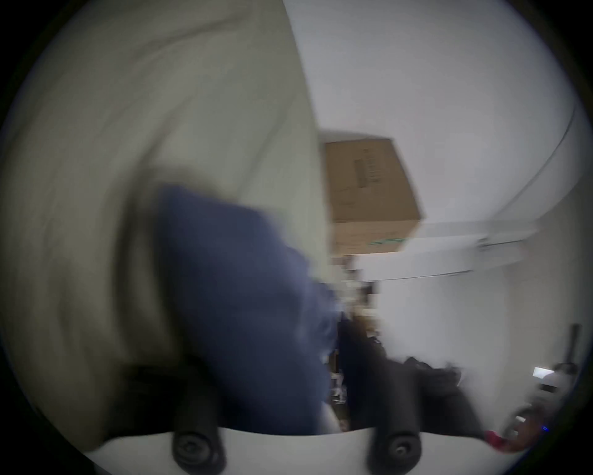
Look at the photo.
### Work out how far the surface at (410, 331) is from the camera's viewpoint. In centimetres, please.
Maybe 237.7cm.

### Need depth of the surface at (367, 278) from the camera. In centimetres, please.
288.5cm from the camera.

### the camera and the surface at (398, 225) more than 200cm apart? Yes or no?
no

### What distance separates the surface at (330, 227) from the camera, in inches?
Somewhere near 33.7in.

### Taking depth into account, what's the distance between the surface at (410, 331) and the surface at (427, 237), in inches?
It comes to 65.9in.

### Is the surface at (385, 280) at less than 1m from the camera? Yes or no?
no

